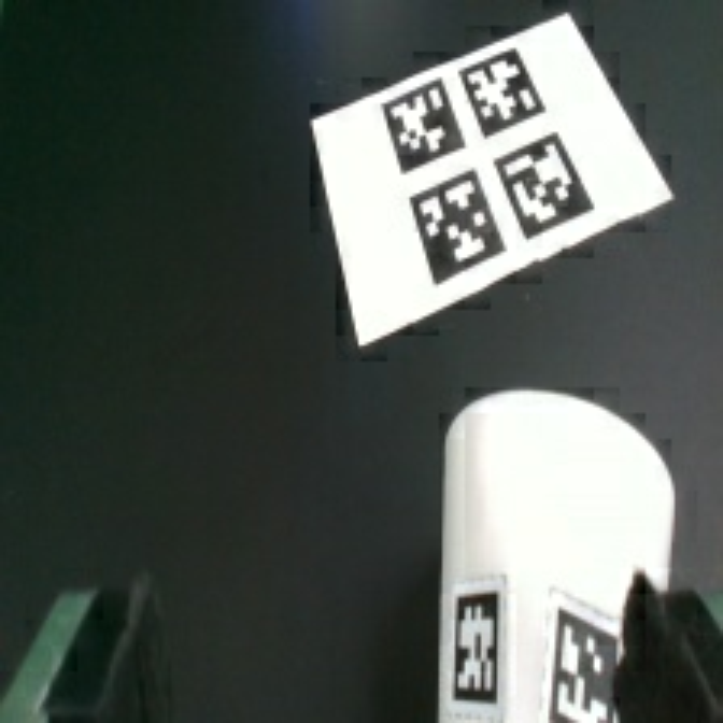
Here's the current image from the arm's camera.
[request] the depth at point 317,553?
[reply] It's roughly 255 millimeters from the lens.
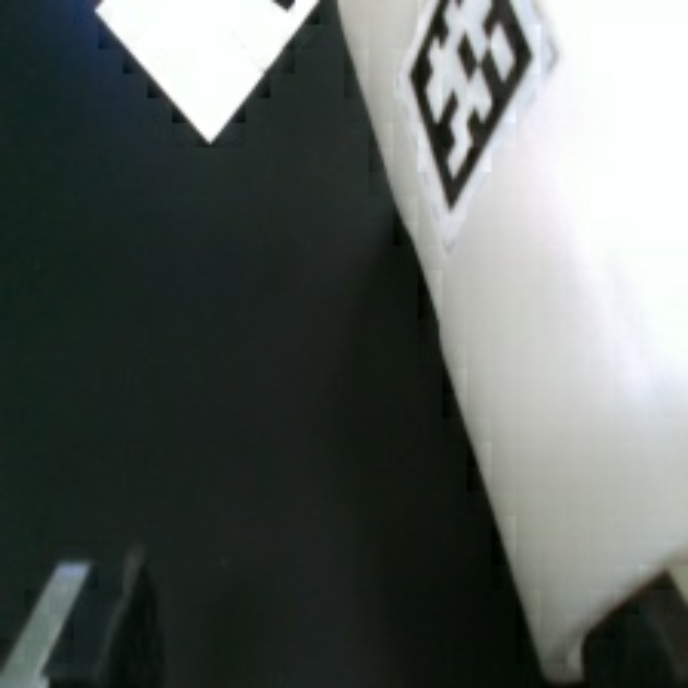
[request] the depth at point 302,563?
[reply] It's roughly 125 millimeters from the lens.
